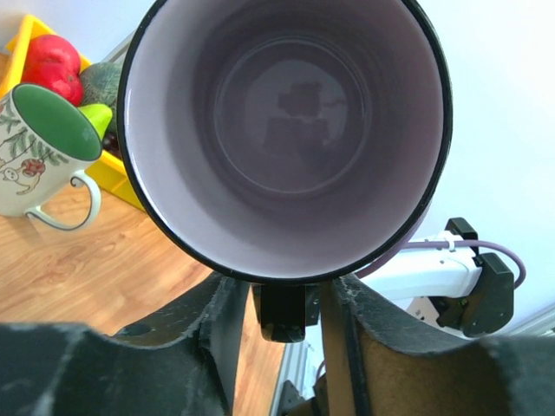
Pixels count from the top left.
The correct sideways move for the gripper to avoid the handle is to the right.
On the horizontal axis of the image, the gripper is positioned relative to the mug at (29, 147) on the right.
